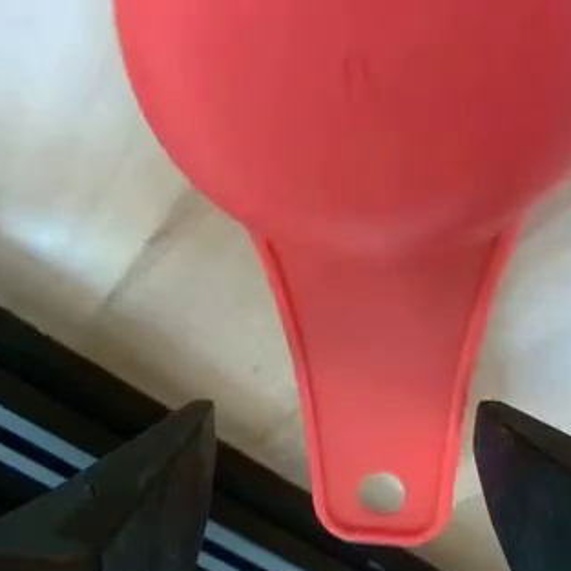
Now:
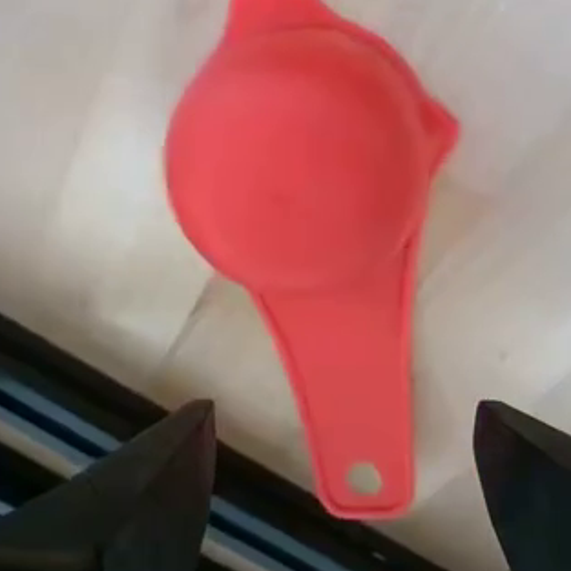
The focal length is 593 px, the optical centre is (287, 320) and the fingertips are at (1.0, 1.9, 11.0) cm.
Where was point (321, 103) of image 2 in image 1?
out of view
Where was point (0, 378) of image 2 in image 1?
out of view
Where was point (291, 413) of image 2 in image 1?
[286, 396]
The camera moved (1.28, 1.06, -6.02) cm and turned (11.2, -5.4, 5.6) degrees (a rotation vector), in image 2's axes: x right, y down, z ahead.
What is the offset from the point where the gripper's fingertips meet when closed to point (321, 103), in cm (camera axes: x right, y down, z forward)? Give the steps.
In image 1: out of view, so can't triangulate
Depth by eye ~ 10.7 cm
Right of the camera = (x - centre x) * depth / focal length = (321 - 287) * 10.7 / 593 = 0.6 cm
Down from the camera = (y - centre y) * depth / focal length = (103 - 320) * 10.7 / 593 = -3.9 cm
Offset = (right, down, depth) - fingertips = (0.6, -3.9, 10.7) - (1.0, 1.9, 11.0) = (-0.4, -5.8, -0.3) cm
Between the fingers? no
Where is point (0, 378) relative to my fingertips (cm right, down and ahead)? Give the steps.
In image 1: out of view, so can't triangulate
Depth by eye ~ 16.4 cm
Right of the camera = (x - centre x) * depth / focal length = (0 - 287) * 16.4 / 593 = -7.9 cm
Down from the camera = (y - centre y) * depth / focal length = (378 - 320) * 16.4 / 593 = 1.6 cm
Offset = (right, down, depth) - fingertips = (-7.9, 1.6, 16.4) - (1.0, 1.9, 11.0) = (-8.9, -0.3, 5.4) cm
Between the fingers? no
